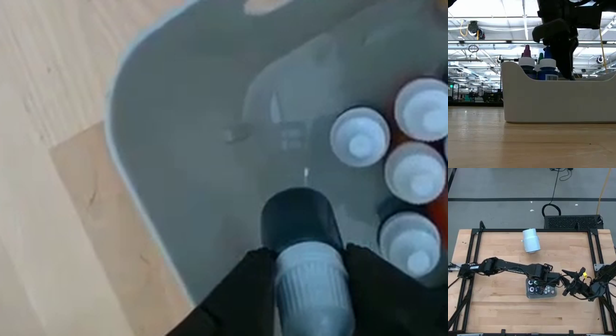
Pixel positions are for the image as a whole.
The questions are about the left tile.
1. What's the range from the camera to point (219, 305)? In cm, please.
7.6 centimetres
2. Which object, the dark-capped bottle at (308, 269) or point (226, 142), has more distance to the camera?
Point (226, 142)
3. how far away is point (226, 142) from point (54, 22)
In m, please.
0.088 metres
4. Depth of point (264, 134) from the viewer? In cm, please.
17.2 centimetres
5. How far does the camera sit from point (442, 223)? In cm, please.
13.5 centimetres
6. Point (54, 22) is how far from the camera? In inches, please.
7.7 inches
